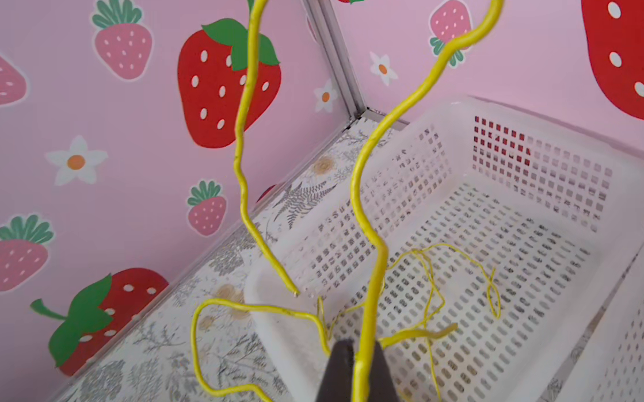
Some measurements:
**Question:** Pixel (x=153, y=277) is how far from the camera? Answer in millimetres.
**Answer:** About 656 mm from the camera.

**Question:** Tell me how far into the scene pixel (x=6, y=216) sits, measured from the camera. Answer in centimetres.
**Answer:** Maybe 50.3 cm.

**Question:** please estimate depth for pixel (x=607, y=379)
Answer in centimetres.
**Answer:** Depth: 27.1 cm.

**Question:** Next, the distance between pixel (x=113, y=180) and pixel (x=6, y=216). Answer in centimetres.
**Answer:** I'd say 11.3 cm.

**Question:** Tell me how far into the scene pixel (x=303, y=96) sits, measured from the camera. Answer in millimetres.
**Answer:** Looks like 694 mm.

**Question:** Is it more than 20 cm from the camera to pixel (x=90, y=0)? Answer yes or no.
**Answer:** yes

